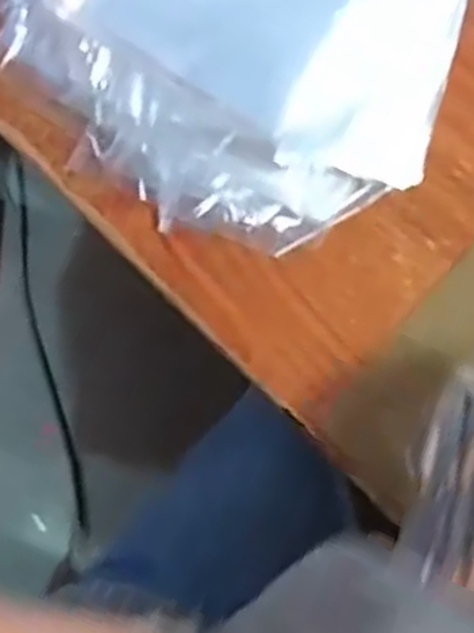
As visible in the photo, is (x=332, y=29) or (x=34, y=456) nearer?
(x=332, y=29)

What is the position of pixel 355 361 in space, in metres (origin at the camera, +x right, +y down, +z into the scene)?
(0.062, 0.023, 0.479)

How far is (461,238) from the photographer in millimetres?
499

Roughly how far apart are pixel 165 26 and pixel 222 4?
3.4cm

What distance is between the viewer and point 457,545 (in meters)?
0.370

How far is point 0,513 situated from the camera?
996 mm

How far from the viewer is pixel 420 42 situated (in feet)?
1.616

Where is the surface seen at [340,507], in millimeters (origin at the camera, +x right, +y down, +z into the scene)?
(56, 100, 499)

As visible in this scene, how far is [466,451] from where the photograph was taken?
15.66 inches

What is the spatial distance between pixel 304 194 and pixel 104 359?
21.89 inches

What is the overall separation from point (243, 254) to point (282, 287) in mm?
29

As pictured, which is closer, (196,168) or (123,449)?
(196,168)

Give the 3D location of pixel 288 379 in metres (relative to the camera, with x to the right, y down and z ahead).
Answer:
(0.027, 0.032, 0.486)

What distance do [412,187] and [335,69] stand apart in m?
0.081

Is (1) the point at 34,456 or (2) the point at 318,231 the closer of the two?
(2) the point at 318,231

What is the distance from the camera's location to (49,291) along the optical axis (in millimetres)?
1039

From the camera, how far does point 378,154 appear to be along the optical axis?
1.622ft

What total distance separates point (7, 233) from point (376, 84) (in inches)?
25.74

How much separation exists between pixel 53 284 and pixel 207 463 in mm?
569

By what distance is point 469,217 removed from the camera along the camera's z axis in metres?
0.501

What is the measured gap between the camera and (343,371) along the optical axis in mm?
480
